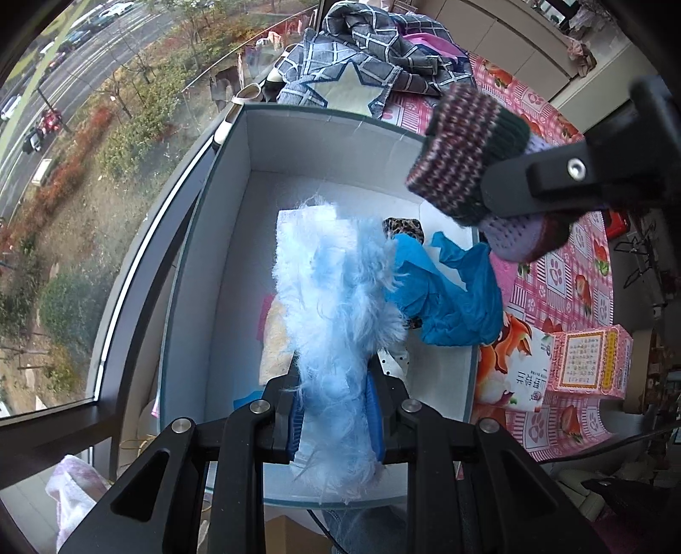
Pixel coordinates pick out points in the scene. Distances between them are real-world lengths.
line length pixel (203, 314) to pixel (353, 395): 5.6 inches
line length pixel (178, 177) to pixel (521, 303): 33.8 inches
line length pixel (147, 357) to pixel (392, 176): 30.2 inches
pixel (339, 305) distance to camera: 4.0 inches
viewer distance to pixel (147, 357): 23.8 inches
